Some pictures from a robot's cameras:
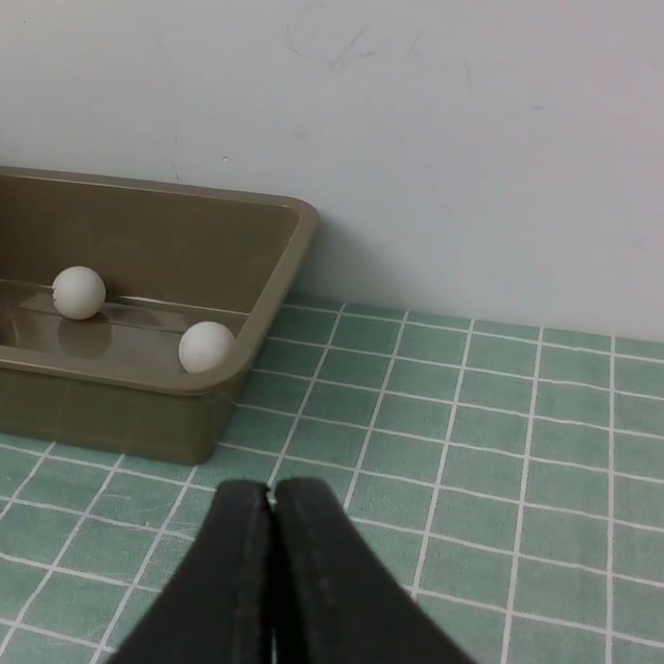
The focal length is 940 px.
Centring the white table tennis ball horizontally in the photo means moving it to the right.
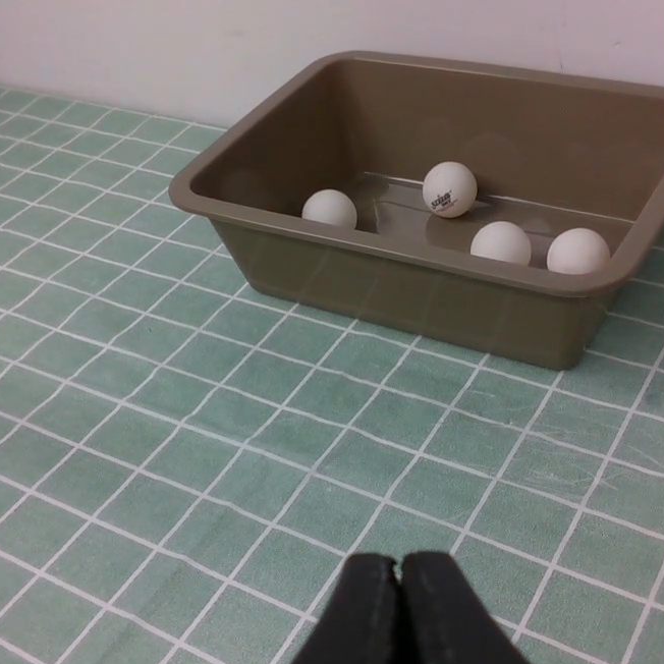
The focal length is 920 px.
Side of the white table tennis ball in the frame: right.
